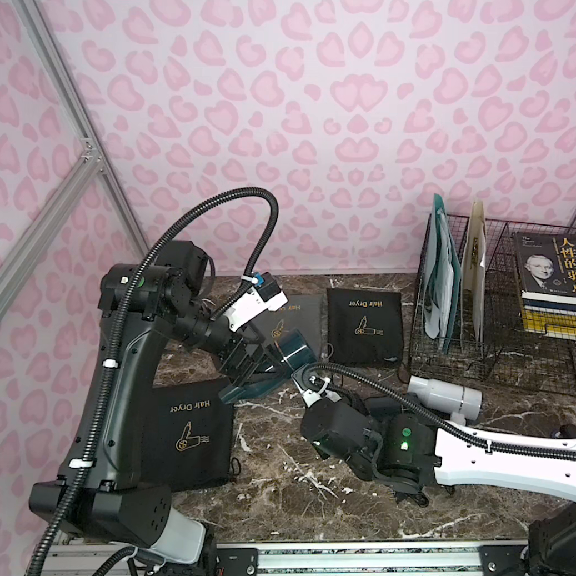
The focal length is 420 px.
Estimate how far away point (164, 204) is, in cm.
109.5
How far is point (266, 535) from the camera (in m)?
0.80
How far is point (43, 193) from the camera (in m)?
0.82
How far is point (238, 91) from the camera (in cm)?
88.9
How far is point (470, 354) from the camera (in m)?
1.06
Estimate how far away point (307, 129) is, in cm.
95.4
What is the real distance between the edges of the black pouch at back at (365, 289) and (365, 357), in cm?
21.1
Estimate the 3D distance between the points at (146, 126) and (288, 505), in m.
0.87
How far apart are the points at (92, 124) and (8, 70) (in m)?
0.19
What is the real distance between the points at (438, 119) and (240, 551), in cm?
98.2
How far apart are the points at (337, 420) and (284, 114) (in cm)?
72.0
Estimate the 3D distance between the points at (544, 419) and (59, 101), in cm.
124.3
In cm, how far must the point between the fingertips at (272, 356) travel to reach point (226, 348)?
10.3
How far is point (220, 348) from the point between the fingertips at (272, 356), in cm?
10.8
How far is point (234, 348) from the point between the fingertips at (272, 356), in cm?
11.1
